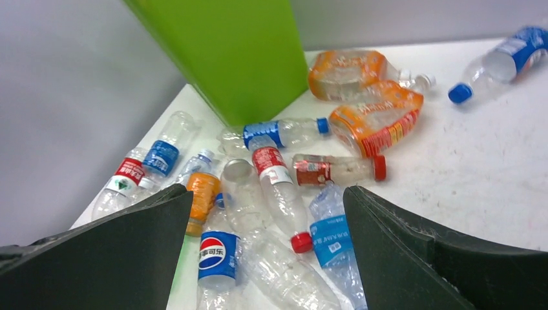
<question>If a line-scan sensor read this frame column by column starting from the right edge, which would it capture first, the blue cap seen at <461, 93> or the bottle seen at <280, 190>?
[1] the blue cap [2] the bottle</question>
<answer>1</answer>
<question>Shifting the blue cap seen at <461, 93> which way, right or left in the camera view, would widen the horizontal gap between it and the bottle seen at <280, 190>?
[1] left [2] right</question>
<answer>2</answer>
